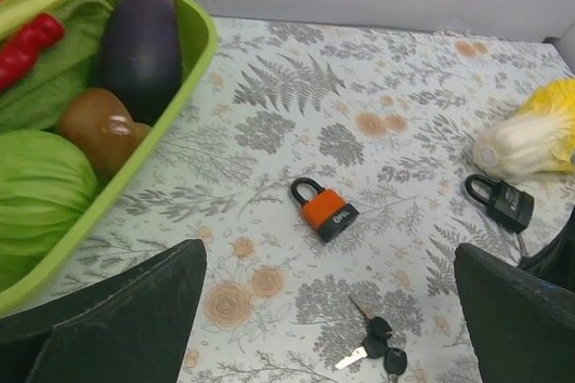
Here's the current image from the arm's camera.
1. To crop this photo so the black padlock @ (x=508, y=203) stays in but the orange OPEL padlock @ (x=327, y=212) is cut off, which side should I trim from, right or left?
left
2. Mirror the photo across its vertical centre line. From the black padlock @ (x=508, y=203), which way is the orange OPEL padlock @ (x=327, y=212) now, left or right?
right
3. With y measured downward from the top of the image, whose center has the lower y number, the key @ (x=395, y=358) or the black padlock @ (x=508, y=203)?
the black padlock
4. If y increases upward from the bottom of the image, is the y of the key @ (x=395, y=358) minus the y of the orange OPEL padlock @ (x=327, y=212) negative or positive?
negative
